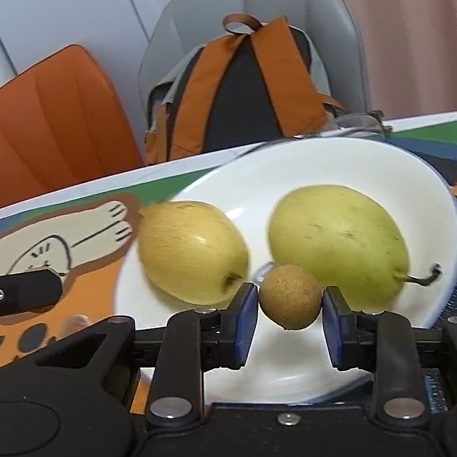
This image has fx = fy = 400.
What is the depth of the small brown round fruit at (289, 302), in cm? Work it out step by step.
Physical size ≈ 2.3 cm
Endpoints: (287, 330), (292, 265)
Apparent size = √((292 - 287)² + (330 - 265)²) = 65 px
Depth = focal length × physical size / apparent size = 400 × 2.3 / 65 = 14.2 cm
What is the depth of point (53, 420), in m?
0.047
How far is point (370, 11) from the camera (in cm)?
127.3
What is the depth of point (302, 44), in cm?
61.1
